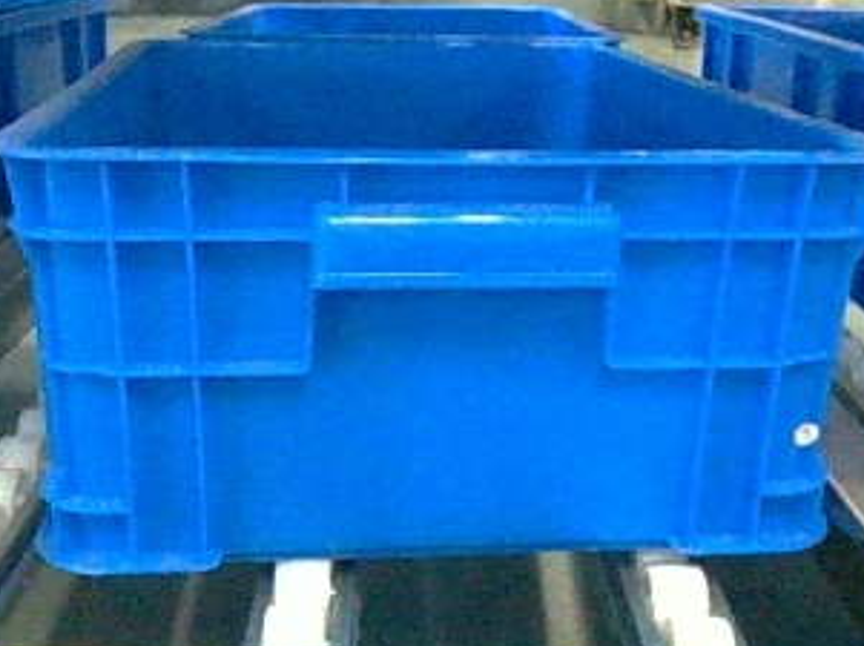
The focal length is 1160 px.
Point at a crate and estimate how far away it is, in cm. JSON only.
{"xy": [354, 285], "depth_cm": 37.9}
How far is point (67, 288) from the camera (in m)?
0.390
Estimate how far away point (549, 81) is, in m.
0.788
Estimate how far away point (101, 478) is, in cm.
41.9
